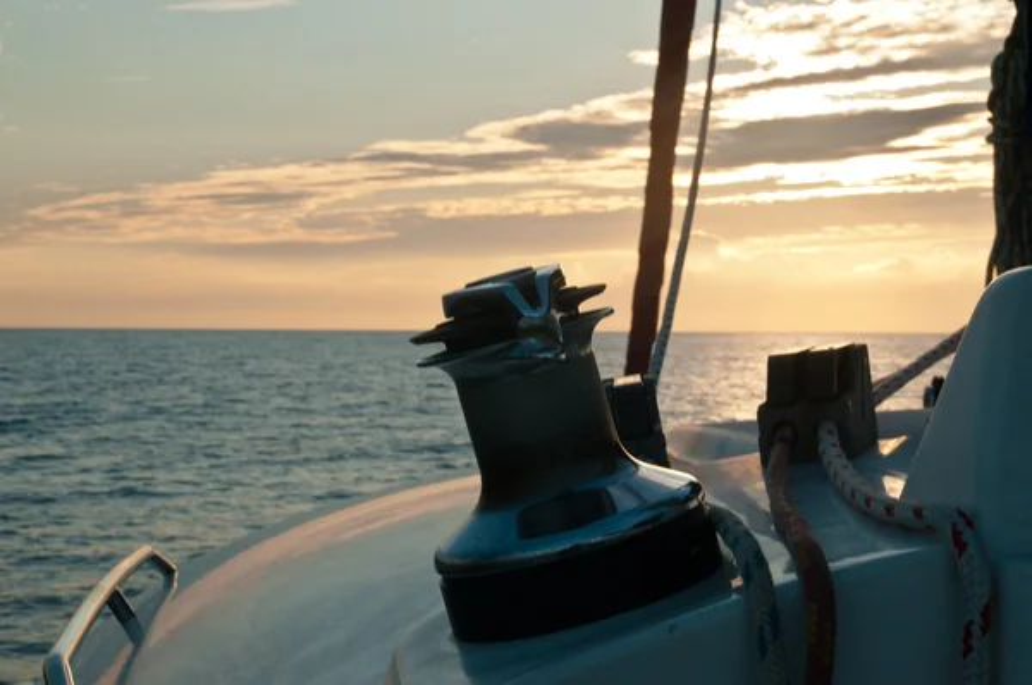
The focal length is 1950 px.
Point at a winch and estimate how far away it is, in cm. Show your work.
Location: (554, 472)
Edges: (499, 276), (595, 620)
Apparent span = √((595 − 499)² + (620 − 276)²) = 357 px
Real span ≈ 19.0 cm
Depth = focal length × real span ÷ apparent span = 1950 × 19.0 ÷ 357 = 103.8 cm
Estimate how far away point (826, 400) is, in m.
1.32
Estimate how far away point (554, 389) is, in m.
1.03
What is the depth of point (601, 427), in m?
1.06
